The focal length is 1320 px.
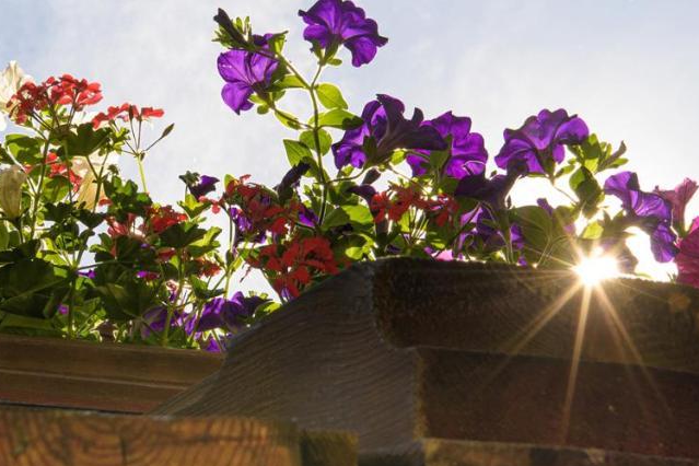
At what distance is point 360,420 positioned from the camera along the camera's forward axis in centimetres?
127

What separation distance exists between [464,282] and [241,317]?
1666 mm

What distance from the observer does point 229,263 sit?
10.0ft

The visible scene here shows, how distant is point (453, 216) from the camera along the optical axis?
9.25 ft

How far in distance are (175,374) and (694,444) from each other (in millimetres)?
1087

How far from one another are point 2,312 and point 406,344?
1.66m

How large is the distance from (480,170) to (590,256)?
0.29 m

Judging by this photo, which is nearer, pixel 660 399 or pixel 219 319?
pixel 660 399

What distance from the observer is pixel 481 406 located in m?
1.24

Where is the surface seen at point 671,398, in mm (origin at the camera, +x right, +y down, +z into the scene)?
(323, 167, 1357)

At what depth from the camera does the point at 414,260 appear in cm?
131

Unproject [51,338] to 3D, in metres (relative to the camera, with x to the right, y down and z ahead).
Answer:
(-0.52, 0.19, 2.29)

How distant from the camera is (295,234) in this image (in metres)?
2.87

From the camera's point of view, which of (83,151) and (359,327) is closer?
(359,327)

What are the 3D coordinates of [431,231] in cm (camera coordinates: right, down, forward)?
(18, 0, 289)

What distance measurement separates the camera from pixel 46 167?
9.97 ft

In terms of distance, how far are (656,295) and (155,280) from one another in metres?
1.75

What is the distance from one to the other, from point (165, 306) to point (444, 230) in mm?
637

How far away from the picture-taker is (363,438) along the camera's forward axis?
49.0 inches

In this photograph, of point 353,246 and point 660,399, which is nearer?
point 660,399

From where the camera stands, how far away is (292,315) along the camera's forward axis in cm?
149
